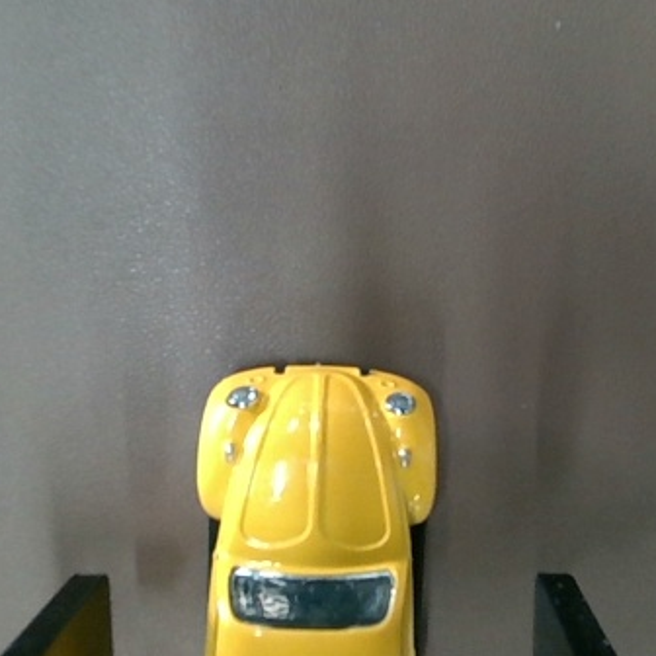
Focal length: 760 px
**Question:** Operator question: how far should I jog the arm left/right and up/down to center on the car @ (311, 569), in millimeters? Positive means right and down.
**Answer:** (0, -18)

